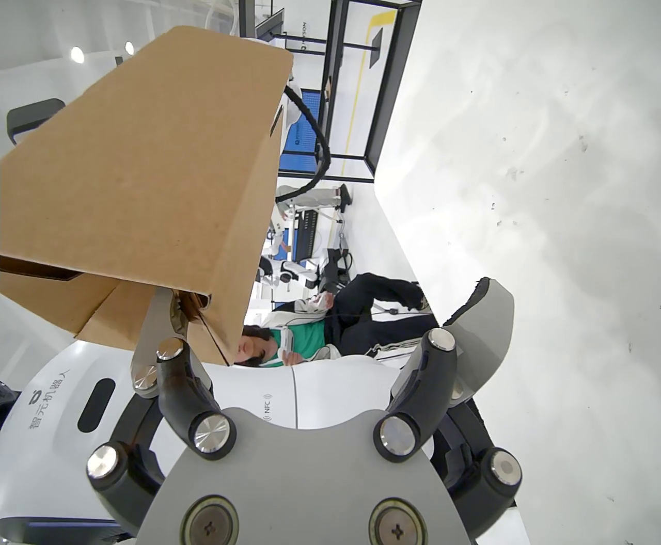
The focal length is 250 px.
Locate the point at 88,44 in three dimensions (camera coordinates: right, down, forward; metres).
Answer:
(-2.929, -2.851, 2.840)

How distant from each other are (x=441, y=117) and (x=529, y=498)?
433 mm

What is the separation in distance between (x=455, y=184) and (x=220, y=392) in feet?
1.42

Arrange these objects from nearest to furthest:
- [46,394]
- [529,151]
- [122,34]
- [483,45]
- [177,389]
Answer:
[177,389] < [529,151] < [483,45] < [46,394] < [122,34]

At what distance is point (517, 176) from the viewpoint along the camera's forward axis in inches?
8.56

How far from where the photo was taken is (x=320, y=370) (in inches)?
15.61

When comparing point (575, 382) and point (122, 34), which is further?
point (122, 34)

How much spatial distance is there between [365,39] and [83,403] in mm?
3035

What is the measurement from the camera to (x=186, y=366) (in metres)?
0.08

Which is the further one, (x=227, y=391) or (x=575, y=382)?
(x=227, y=391)

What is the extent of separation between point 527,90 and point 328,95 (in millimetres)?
1107

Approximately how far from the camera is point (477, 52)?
0.26 meters

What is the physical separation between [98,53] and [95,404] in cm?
483.2

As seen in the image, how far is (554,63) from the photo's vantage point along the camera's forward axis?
0.571 feet

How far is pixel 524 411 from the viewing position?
0.20m

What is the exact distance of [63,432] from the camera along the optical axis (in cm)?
26.4

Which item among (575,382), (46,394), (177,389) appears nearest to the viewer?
(177,389)

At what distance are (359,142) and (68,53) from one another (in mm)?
3636

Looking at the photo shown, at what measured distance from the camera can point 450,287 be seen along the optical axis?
0.32 meters

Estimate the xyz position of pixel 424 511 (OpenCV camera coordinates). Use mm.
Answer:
(22, 50, 46)

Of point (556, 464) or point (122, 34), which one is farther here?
point (122, 34)

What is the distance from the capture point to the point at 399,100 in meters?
0.46

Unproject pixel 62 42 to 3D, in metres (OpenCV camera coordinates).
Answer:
(-2.969, -2.617, 2.516)
